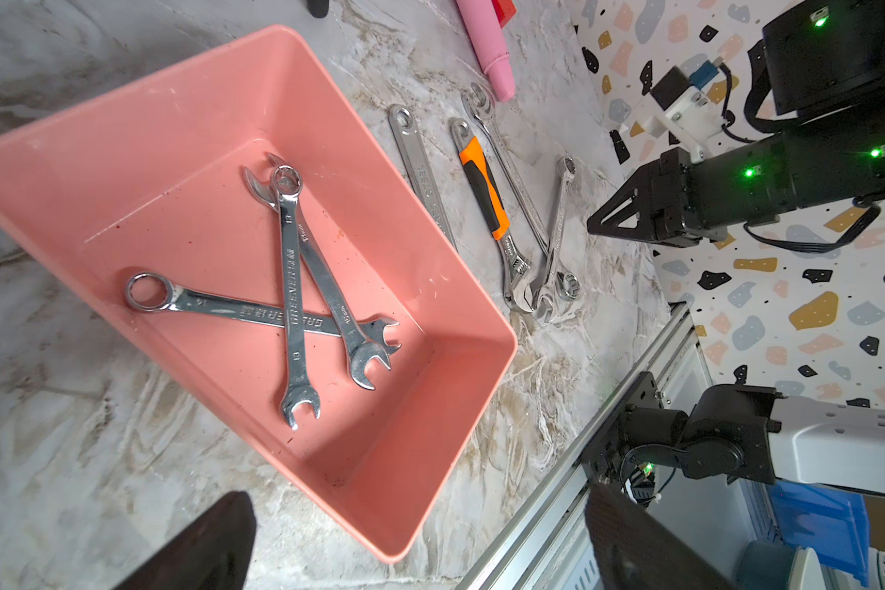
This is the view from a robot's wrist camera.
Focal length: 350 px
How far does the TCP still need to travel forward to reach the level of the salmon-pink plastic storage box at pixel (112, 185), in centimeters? 11.8 cm
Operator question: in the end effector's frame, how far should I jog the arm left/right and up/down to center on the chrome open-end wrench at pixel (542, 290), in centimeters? right by 14.2 cm; down by 7.9 cm
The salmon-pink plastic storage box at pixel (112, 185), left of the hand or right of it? left
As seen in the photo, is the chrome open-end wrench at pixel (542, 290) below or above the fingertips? above
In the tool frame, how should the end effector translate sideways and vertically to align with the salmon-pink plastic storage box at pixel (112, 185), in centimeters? left by 15.4 cm; up by 6.2 cm
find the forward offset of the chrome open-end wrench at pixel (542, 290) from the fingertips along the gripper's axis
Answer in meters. 0.311 m
